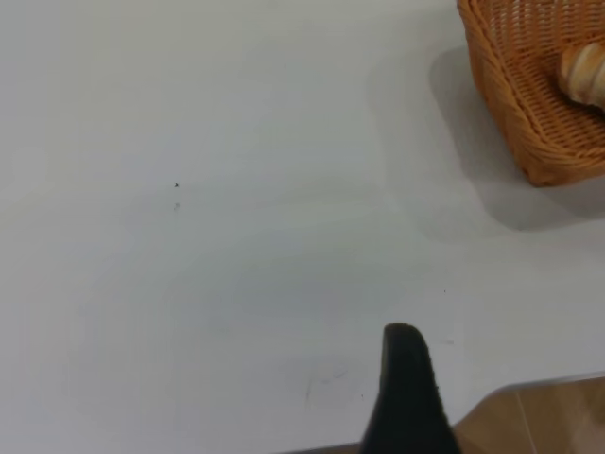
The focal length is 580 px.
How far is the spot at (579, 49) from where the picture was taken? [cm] Around 49.2 cm.
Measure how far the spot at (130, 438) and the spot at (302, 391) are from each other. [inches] I'd say 4.9 in.
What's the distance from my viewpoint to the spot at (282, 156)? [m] The depth is 0.517 m.
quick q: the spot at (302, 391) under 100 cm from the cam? Yes
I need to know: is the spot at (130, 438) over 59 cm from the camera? No
